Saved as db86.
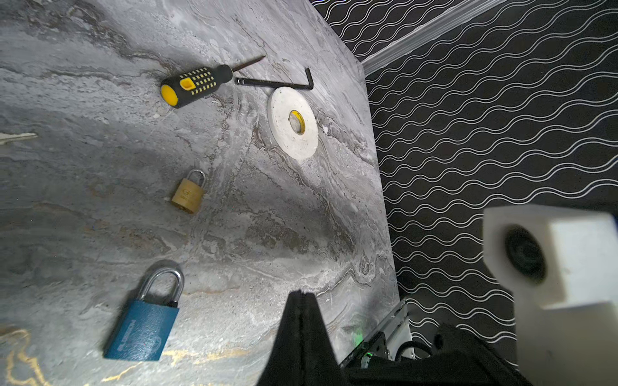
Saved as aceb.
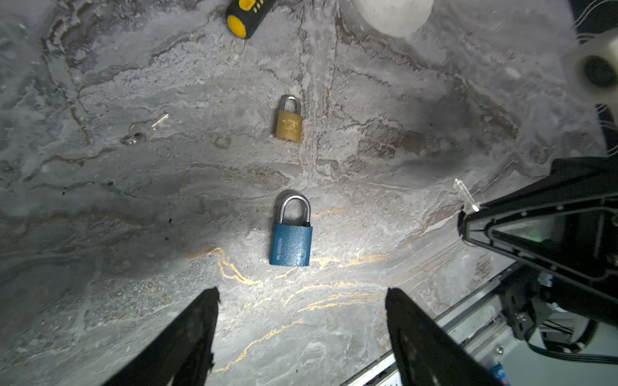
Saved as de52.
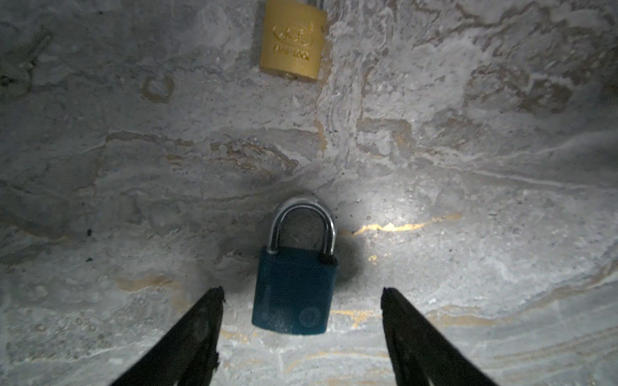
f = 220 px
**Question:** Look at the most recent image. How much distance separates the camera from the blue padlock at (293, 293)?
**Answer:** 10.0 centimetres

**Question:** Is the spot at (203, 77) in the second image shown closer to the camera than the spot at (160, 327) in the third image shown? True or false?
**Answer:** false

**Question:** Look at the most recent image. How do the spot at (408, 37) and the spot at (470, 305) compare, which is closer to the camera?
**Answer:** the spot at (408, 37)

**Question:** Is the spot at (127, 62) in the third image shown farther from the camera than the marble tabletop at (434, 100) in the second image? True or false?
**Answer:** false

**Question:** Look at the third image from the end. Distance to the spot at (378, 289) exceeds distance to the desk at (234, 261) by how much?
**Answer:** 26.5 centimetres

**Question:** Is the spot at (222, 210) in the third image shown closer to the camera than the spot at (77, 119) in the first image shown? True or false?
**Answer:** true

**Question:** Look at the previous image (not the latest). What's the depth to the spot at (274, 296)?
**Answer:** 20.2 centimetres

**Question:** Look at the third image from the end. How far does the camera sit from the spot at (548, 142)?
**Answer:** 47.1 centimetres

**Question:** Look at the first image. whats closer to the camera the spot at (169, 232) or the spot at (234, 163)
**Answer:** the spot at (169, 232)

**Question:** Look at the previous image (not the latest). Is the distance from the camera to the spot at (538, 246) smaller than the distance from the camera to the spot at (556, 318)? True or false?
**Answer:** true

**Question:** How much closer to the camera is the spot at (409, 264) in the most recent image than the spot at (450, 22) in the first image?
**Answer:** 51.4 centimetres

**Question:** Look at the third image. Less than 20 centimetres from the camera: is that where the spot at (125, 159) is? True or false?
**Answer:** true

